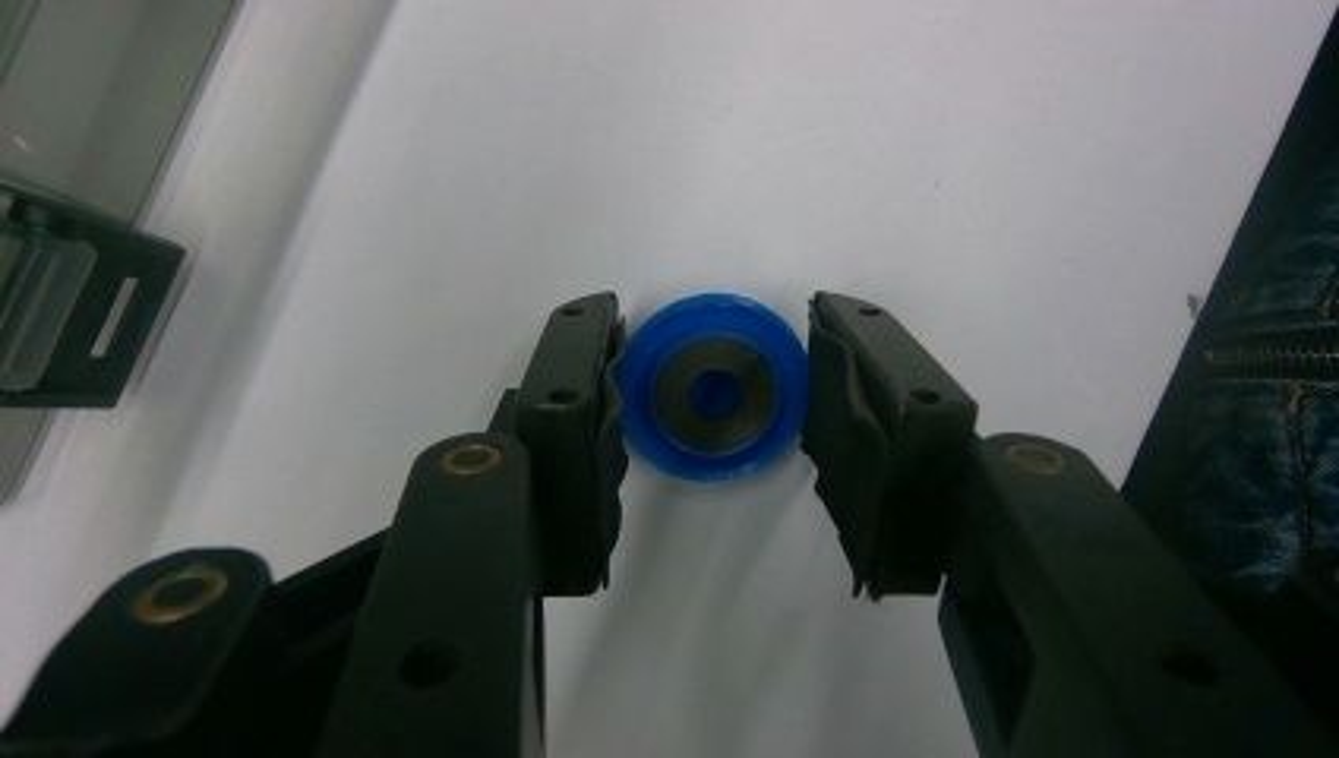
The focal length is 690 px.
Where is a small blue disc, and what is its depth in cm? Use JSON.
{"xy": [712, 374], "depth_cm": 9.7}
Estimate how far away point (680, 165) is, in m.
0.11
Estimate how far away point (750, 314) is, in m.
0.10
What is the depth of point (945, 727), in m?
0.11
